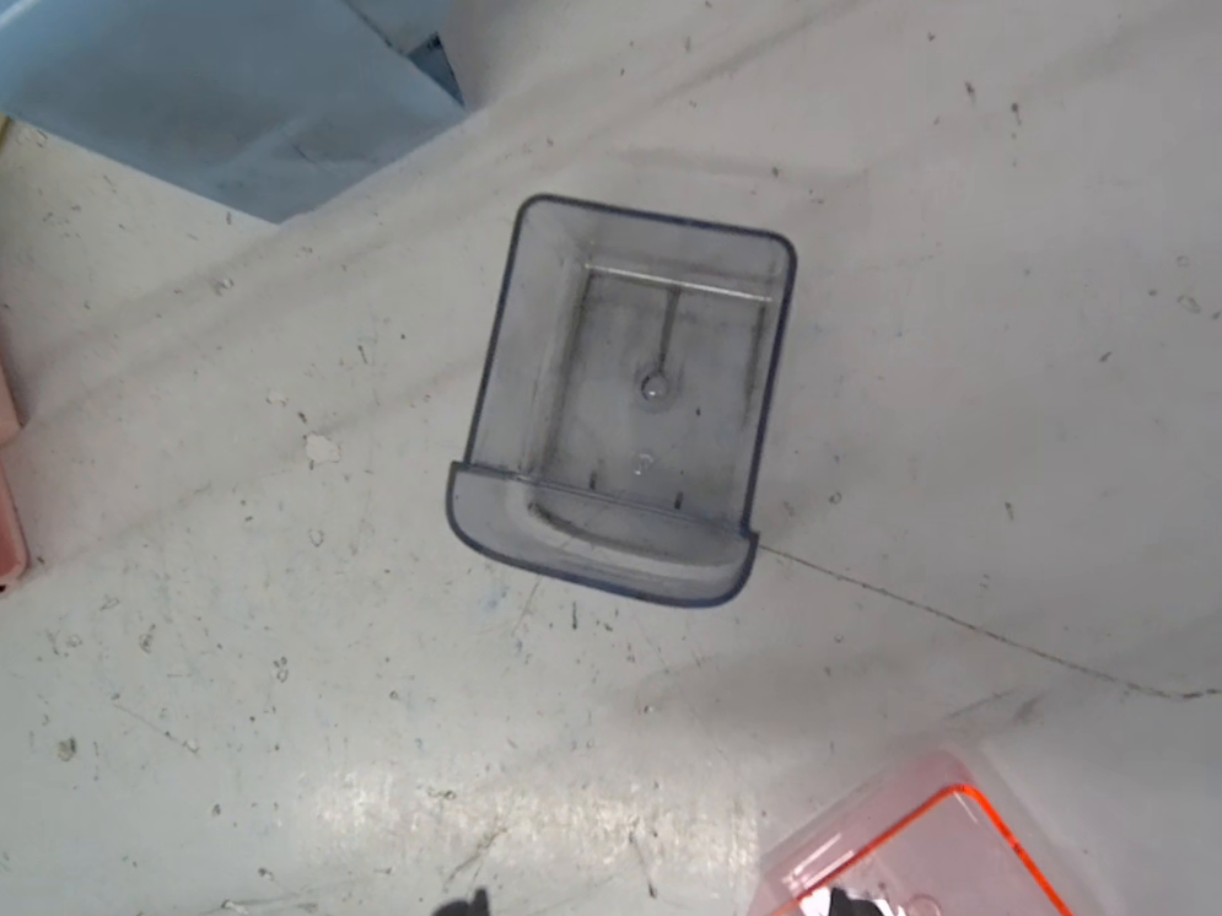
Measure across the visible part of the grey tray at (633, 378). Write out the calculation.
True span ≈ 5.8 cm
Edge pixels: (483, 378), (764, 426)
Span in pixels = √((764 - 483)² + (426 - 378)²) = 285 px
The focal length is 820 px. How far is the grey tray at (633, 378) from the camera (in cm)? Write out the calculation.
Depth = focal length × true span / span in pixels = 820 × 5.8 / 285 = 16.7 cm
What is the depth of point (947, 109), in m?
0.159
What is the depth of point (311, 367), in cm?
18.6
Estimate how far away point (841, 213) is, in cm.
16.4
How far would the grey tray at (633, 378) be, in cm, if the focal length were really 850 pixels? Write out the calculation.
Depth = focal length × true span / span in pixels = 850 × 5.8 / 285 = 17.3 cm
